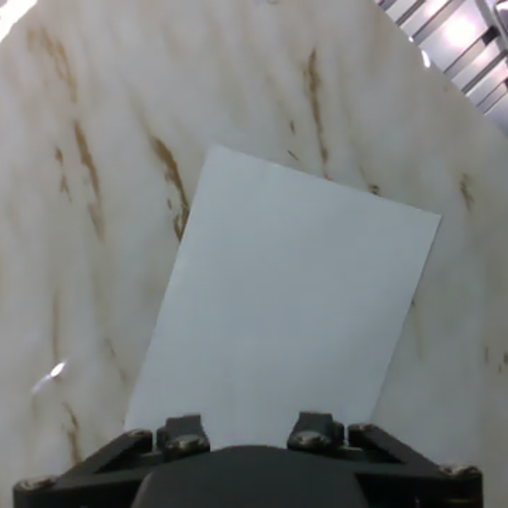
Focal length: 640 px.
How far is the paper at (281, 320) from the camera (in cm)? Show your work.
Real span ≈ 20.7 cm
Edge pixels: (168, 285), (391, 355)
Span in pixels = √((391 − 168)² + (355 − 285)²) = 234 px
Distance from the camera = focal length × real span ÷ span in pixels = 640 × 20.7 ÷ 234 = 56.6 cm
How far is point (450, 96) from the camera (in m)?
0.537
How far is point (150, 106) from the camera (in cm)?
55.9
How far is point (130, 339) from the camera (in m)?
0.579
